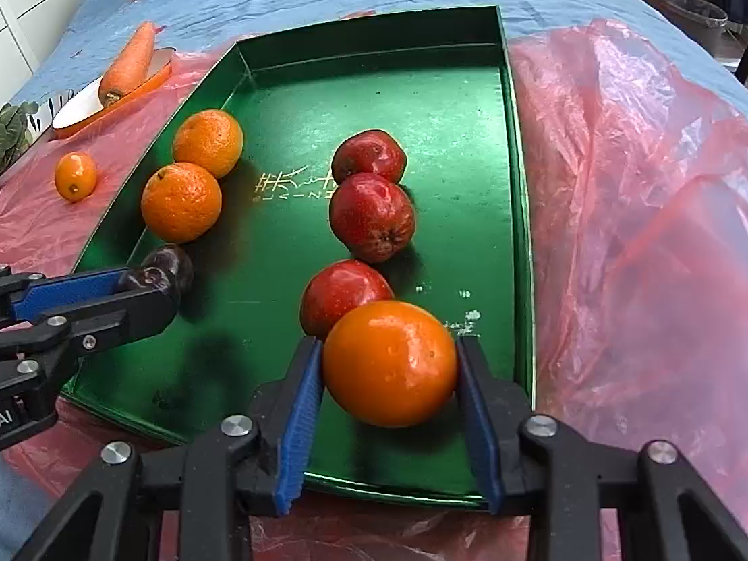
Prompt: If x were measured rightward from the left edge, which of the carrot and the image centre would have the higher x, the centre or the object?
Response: the centre

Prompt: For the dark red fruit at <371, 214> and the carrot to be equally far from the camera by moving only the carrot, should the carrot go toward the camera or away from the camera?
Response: toward the camera

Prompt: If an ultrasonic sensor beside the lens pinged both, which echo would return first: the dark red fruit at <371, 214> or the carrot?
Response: the dark red fruit

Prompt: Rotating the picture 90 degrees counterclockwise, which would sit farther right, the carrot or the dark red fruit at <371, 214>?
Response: the dark red fruit

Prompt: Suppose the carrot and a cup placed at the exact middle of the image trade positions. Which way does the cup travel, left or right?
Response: left

